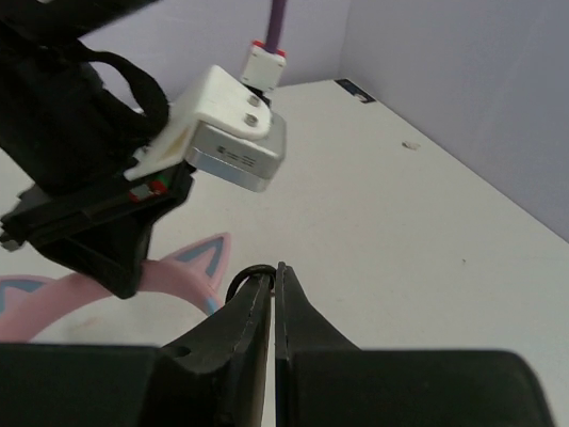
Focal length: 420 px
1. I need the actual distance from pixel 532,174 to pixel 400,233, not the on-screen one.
8.8 inches
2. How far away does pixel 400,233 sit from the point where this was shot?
21.4 inches
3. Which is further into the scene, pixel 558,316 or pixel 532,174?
pixel 532,174
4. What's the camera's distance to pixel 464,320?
17.5 inches
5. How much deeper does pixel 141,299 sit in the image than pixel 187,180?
7.9 inches
